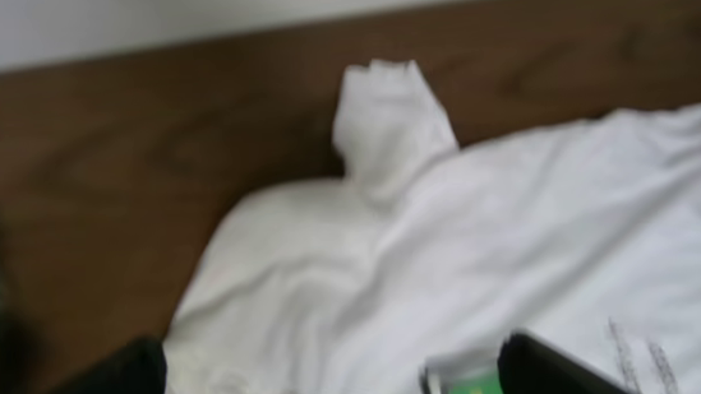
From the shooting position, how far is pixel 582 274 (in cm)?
34.0

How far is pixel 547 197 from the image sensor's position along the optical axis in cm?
35.7

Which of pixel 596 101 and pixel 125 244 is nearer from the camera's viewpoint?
pixel 125 244

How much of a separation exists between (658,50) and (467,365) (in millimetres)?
370

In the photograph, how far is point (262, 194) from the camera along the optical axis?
1.056 ft

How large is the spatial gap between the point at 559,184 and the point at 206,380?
0.32 meters

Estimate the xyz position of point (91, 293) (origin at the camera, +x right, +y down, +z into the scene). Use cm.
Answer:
(-18.3, 6.8, 28.1)

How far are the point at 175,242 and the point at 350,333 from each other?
145mm

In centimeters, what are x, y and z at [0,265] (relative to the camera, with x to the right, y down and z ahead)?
(-24.6, 4.8, 27.8)

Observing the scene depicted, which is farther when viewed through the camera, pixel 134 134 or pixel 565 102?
pixel 565 102

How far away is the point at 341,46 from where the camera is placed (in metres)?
0.37

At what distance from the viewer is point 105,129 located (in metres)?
0.32

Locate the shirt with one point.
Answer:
(522, 221)

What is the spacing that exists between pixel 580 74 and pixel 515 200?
0.15m

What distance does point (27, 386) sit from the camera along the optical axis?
258mm

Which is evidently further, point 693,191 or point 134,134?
point 693,191

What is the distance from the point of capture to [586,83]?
15.80 inches

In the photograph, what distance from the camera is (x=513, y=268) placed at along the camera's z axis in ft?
1.09
